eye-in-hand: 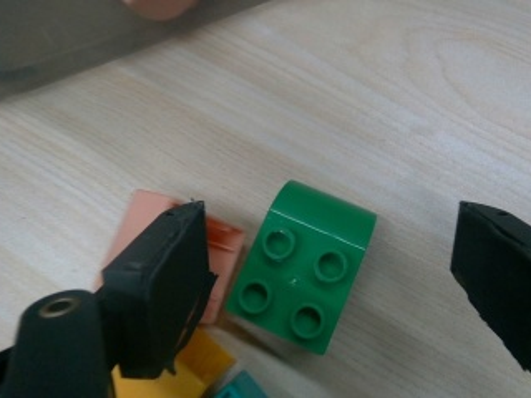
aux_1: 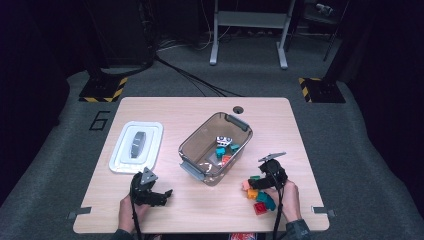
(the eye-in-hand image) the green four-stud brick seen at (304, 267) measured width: 3.1 cm
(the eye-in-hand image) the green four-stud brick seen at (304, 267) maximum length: 4.5 cm
